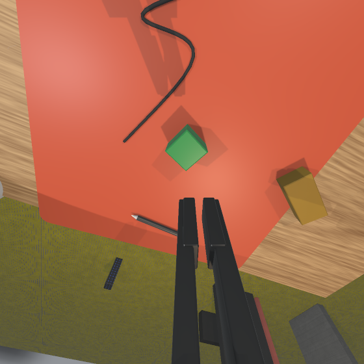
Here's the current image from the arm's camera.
The pen at <155, 225> is more remote from the camera than the cube at <187, 147> by 10 cm.
Between the surface at <82, 244> and the block at <302, 195>, the object deeper in the scene is the surface at <82, 244>.
Of the surface at <43, 247> and the surface at <224, 111>, the one farther from the camera is the surface at <43, 247>.
The distance from the camera to the surface at <272, 320> comes out to 200 cm.
Of the pair the surface at <70, 206> and the surface at <34, 211>, the one farther out is the surface at <34, 211>.
